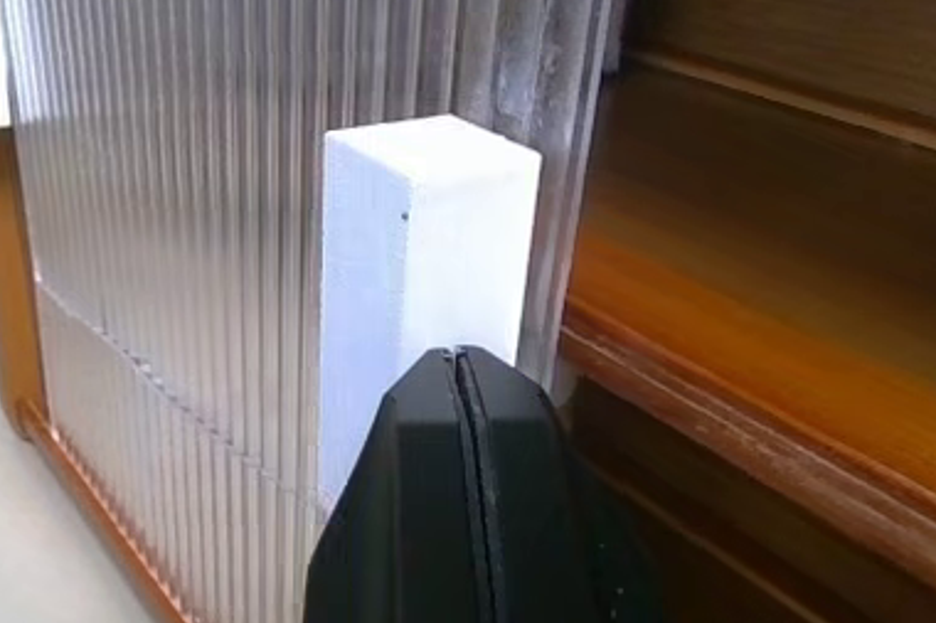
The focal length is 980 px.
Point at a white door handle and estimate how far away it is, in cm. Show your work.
Position in the image: (424, 291)
Edge pixels: (321, 313), (521, 318)
Apparent size = √((521 - 321)² + (318 - 313)²) = 200 px
True size ≈ 2.3 cm
Depth = focal length × true size / apparent size = 980 × 2.3 / 200 = 11.3 cm
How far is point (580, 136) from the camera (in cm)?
10.9
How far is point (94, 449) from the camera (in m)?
0.27
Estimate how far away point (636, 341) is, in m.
0.16
